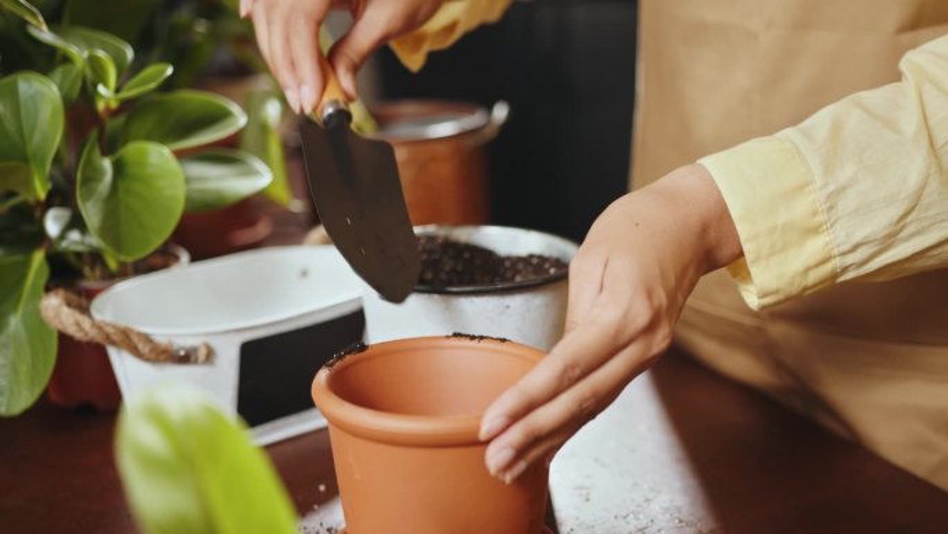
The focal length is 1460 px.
The gardening trowel measures 6 centimetres across.
The span of the white pot seen at 244,329 from edge to edge is 14 centimetres.
